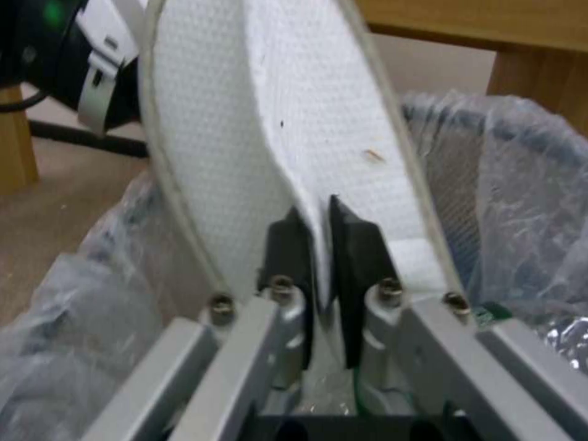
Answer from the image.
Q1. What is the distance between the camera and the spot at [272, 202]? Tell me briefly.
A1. Close to 14.9 cm.

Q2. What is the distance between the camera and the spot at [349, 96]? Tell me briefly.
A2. Close to 15.0 cm.

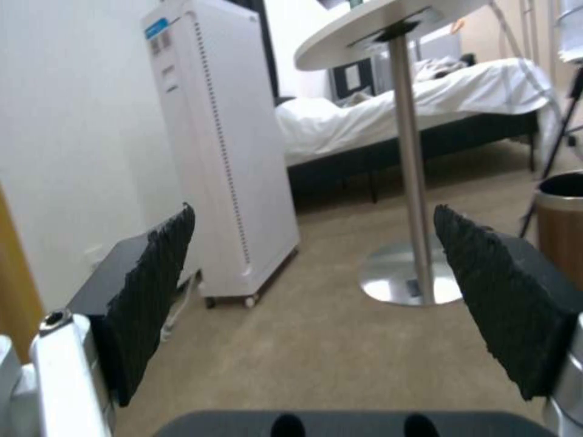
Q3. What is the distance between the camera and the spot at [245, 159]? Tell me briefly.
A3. Close to 111.5 cm.

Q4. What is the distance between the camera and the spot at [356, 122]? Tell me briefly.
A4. Close to 165.5 cm.

